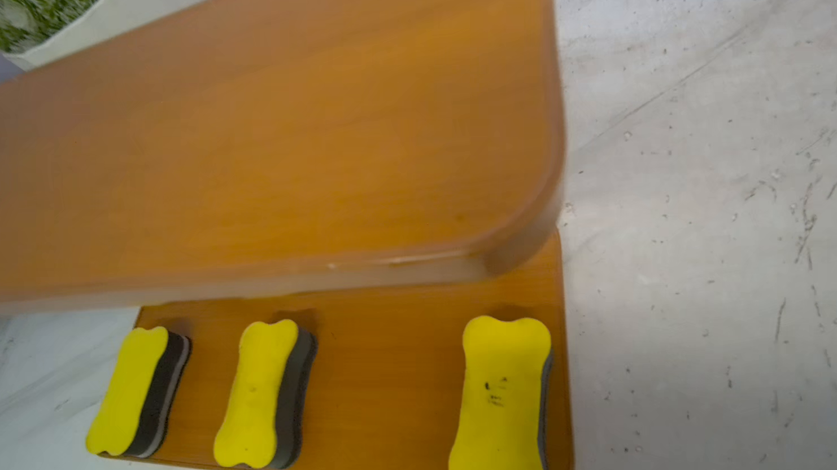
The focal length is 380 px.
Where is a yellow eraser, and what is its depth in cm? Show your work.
Position in the image: (499, 448)
Endpoints: (460, 408), (544, 412)
Size in pixels = √((544 - 460)² + (412 - 408)²) = 84 px
True size ≈ 3.4 cm
Distance = focal length × true size / size in pixels = 380 × 3.4 / 84 = 15.4 cm
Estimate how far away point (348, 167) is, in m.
0.073
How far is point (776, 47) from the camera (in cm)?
21.4
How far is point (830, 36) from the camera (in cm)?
20.6
